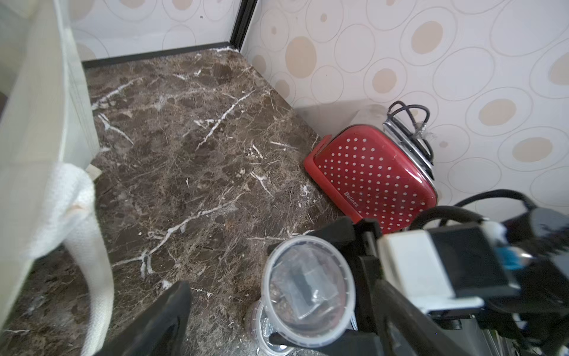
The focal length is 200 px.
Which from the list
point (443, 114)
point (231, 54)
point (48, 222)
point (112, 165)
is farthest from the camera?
point (231, 54)

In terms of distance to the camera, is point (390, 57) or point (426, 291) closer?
point (426, 291)

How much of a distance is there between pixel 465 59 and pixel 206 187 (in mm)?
602

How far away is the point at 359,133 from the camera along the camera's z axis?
39.9 cm

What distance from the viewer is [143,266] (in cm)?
26.8

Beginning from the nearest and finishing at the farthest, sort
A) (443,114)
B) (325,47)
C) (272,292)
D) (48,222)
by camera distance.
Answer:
(48,222)
(272,292)
(443,114)
(325,47)

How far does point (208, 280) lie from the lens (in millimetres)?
298

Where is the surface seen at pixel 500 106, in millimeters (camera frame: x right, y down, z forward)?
(487, -148, 441)

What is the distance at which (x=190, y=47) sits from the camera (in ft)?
1.730

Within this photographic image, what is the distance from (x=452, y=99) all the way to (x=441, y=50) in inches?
4.29

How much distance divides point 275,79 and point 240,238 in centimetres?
53.4

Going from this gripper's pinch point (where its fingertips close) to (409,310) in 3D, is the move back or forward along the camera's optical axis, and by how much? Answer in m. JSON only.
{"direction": "back", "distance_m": 0.022}

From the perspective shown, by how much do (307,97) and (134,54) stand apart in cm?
46.6

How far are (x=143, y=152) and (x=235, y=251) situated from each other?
0.727 ft

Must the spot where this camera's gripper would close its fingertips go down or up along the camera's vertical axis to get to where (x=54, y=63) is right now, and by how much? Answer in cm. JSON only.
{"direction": "up", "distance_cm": 10.2}

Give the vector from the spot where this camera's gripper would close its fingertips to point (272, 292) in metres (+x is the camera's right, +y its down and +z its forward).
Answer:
(-0.007, 0.028, 0.051)

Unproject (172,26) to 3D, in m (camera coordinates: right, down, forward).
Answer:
(-0.263, -0.340, 0.475)

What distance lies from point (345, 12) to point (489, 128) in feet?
1.421

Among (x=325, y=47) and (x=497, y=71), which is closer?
(x=497, y=71)

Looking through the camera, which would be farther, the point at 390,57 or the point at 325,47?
the point at 325,47

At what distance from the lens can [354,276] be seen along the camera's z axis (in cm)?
17.5

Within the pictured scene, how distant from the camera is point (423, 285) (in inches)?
3.60

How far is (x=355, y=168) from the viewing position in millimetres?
432

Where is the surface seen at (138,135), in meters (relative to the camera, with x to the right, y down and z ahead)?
(-0.250, -0.068, 0.346)

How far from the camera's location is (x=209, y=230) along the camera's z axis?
0.331 metres

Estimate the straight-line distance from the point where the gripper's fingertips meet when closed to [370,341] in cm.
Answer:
9.3

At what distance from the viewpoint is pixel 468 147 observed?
1.662ft
